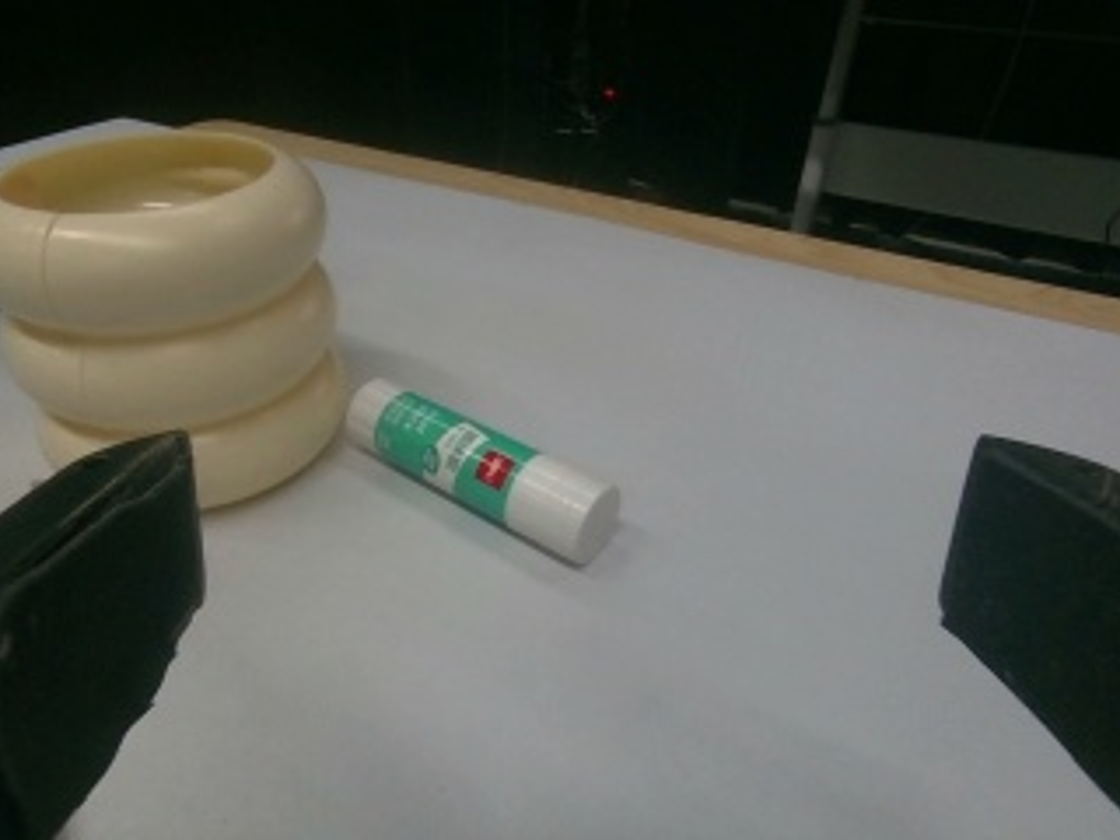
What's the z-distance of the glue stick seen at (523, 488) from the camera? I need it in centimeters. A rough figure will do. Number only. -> 23
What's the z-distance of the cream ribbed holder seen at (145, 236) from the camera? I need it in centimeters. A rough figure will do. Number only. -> 19
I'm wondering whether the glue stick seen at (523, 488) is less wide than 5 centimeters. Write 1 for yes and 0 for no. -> 1
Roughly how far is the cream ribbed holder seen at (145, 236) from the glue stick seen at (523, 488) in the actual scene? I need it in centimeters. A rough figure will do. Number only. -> 12
